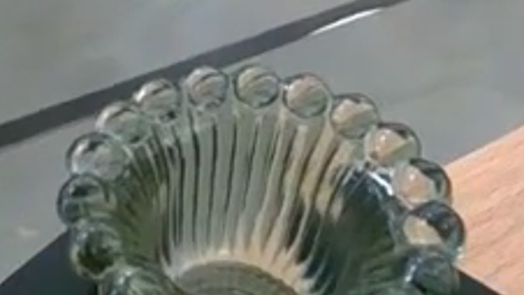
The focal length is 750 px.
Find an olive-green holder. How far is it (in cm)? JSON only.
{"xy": [256, 263], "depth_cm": 9.0}
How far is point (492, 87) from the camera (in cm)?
186.4
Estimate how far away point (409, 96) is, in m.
1.822
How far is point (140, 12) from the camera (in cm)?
207.3
